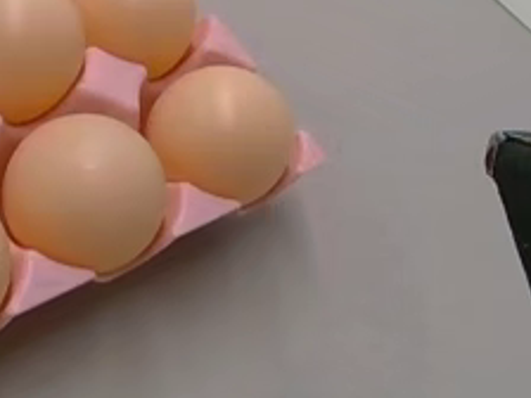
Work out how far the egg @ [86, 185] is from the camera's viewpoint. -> 209 millimeters.
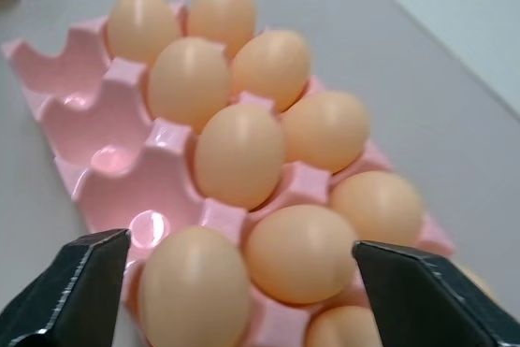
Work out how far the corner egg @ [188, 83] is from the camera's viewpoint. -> 163 millimeters.
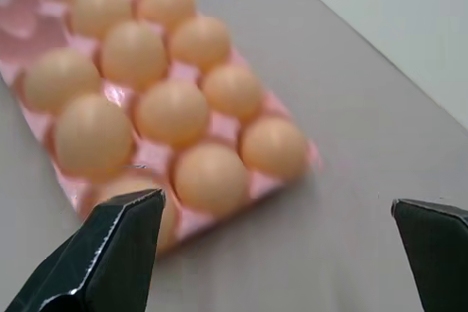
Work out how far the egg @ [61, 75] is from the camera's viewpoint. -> 199 millimeters.
